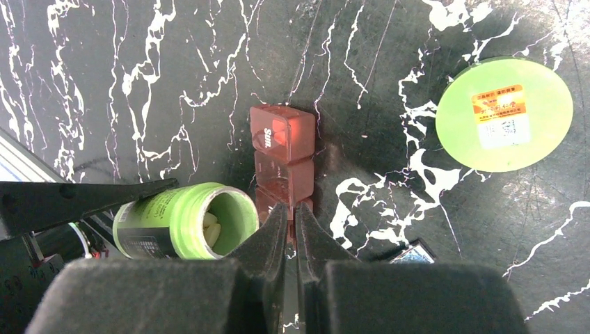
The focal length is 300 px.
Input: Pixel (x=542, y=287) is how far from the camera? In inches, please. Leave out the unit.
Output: 6.4
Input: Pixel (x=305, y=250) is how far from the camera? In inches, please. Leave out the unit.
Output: 3.4
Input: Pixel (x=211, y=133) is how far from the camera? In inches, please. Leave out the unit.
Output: 9.4
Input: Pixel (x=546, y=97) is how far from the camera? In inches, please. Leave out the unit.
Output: 4.7
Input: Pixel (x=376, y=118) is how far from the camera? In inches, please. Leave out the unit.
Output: 6.8
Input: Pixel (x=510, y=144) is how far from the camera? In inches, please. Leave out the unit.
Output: 5.1
